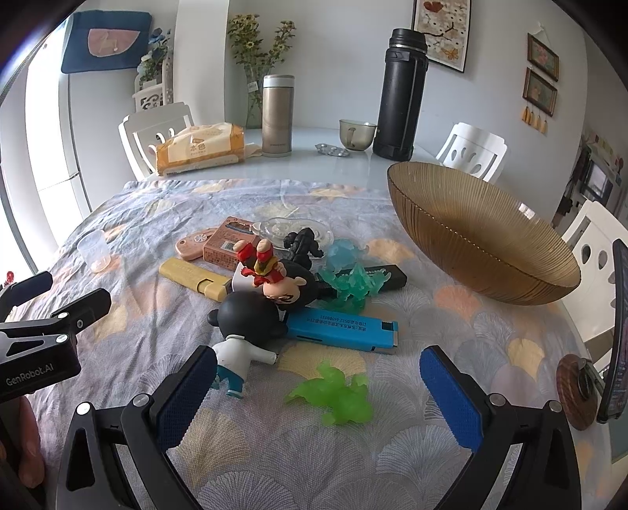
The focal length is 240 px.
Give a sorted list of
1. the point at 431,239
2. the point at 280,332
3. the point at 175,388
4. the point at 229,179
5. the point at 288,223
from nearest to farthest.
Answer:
the point at 175,388 < the point at 280,332 < the point at 431,239 < the point at 288,223 < the point at 229,179

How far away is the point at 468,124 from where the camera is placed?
2.041 feet

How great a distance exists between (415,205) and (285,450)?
190 mm

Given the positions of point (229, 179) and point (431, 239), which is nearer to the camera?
point (431, 239)

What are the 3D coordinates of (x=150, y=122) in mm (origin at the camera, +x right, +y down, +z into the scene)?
(-504, -475, 491)

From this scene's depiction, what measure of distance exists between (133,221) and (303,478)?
1.168 ft

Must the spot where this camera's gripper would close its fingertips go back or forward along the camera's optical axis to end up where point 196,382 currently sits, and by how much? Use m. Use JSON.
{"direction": "back", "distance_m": 0.045}

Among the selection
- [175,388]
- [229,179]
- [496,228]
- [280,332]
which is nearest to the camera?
[175,388]

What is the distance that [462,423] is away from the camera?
2.46 inches

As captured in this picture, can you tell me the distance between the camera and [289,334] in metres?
0.159

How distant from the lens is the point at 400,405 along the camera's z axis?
0.131m

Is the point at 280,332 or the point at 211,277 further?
the point at 211,277

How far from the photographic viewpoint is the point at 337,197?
1.082 ft

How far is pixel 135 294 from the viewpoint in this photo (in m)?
0.177

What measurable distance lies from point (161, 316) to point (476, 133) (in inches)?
37.56

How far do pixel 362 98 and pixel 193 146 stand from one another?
0.765m

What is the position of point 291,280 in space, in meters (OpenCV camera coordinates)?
(-0.015, 0.001, 0.142)

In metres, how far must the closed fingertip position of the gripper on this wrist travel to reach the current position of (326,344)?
0.034

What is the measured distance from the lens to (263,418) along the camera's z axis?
4.78 inches

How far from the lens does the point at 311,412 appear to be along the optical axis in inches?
5.01

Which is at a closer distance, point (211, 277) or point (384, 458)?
point (384, 458)

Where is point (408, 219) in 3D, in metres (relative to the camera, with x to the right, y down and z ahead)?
(0.080, -0.052, 0.197)

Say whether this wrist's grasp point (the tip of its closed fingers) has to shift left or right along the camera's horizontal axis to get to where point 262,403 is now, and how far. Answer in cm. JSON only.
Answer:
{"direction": "left", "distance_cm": 3.3}

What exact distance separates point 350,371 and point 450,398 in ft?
0.266

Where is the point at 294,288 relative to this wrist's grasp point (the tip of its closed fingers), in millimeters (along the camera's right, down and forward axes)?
(-14, -31, 14)

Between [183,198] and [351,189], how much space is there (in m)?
0.261

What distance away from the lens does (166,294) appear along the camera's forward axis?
182 mm
